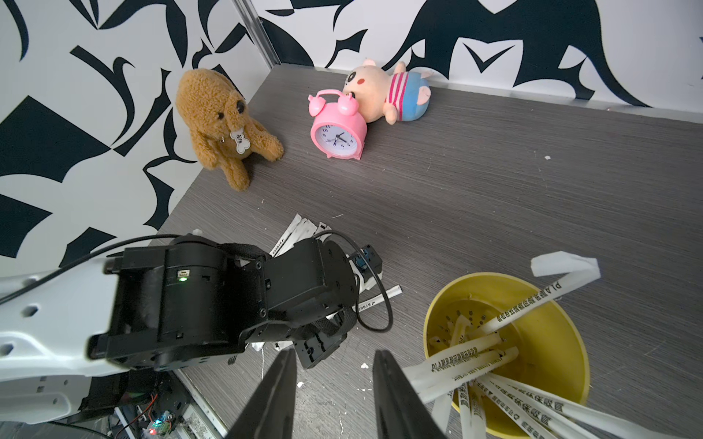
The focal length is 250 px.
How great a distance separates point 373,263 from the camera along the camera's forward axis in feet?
1.01

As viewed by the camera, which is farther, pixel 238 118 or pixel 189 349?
pixel 238 118

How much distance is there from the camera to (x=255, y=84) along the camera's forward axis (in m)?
0.77

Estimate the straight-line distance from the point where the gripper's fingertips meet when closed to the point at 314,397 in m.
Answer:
0.34

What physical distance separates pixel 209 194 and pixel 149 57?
0.30 m

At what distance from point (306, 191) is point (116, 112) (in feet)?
1.44

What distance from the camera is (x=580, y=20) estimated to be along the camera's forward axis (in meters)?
0.35

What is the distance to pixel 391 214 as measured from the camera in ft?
1.45

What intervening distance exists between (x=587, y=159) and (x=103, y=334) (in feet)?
1.96

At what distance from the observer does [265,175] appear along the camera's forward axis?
0.58 m

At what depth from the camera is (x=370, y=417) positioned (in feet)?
1.11

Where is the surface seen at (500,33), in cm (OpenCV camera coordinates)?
(27.3, -29.5, 41.3)

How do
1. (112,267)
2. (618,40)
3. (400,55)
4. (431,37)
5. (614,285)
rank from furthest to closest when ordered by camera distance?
1. (400,55)
2. (431,37)
3. (618,40)
4. (614,285)
5. (112,267)

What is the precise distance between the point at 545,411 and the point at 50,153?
78.8 centimetres

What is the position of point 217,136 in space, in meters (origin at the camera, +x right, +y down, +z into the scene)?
(-0.230, -0.150, 0.469)

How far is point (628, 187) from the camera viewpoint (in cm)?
34.7

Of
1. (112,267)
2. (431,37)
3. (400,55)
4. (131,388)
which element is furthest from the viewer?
(400,55)

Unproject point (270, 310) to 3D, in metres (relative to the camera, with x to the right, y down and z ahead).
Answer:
(-0.053, 0.065, 0.193)

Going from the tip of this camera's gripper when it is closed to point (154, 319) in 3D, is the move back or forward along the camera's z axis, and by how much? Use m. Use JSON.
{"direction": "forward", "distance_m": 0.072}

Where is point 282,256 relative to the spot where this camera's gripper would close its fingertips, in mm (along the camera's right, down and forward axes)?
(-45, -24, 102)

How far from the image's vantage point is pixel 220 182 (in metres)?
0.62

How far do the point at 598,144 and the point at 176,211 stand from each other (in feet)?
2.83

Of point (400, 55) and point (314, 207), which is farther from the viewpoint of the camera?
point (400, 55)

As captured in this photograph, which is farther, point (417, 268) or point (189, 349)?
point (417, 268)

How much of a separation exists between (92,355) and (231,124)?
1.297 feet

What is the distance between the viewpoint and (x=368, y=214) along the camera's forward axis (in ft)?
1.50

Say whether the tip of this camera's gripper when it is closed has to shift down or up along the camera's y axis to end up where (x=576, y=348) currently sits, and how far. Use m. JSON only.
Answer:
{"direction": "down", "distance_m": 0.040}
